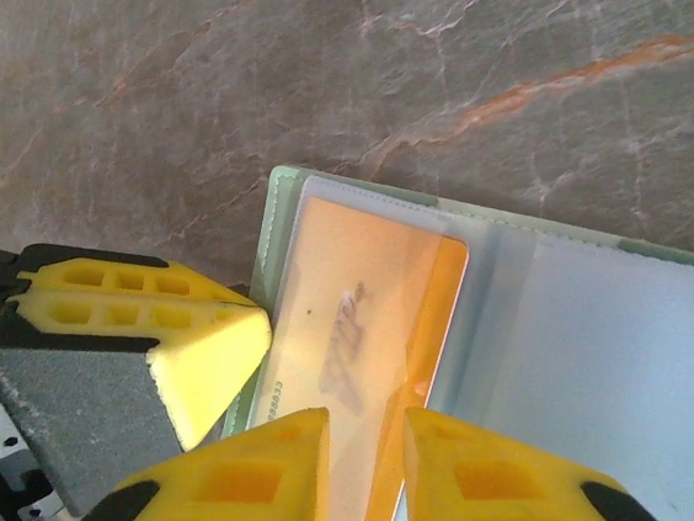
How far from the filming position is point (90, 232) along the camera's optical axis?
0.25 metres

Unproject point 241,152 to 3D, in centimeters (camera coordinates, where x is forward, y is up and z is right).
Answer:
(18.0, 4.0, -3.9)

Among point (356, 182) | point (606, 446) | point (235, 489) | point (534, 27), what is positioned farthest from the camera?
point (356, 182)

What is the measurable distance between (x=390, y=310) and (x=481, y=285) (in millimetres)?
24

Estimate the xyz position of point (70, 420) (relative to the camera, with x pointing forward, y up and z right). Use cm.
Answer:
(11.7, -3.8, -6.6)

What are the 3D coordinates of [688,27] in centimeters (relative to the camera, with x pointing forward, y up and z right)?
(9.6, 4.9, 7.2)

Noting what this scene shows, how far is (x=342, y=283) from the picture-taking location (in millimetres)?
134

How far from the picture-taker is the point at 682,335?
0.09m

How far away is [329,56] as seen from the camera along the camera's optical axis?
15.7 centimetres

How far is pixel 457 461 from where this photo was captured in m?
0.07

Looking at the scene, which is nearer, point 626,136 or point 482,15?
point 626,136

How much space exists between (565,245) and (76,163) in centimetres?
25.4

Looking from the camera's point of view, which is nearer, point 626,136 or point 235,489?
point 235,489

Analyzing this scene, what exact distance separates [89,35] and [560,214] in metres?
0.27

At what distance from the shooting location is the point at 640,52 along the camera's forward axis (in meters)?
0.10

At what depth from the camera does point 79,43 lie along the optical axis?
0.27m

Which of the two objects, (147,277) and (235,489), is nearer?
(235,489)

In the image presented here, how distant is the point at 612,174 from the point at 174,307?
0.379ft

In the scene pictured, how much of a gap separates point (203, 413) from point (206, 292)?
36 mm

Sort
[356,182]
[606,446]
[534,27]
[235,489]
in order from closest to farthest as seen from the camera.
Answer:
[235,489]
[606,446]
[534,27]
[356,182]

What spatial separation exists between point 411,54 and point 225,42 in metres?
0.09

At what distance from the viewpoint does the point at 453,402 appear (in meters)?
0.12

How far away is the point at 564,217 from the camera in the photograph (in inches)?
4.28
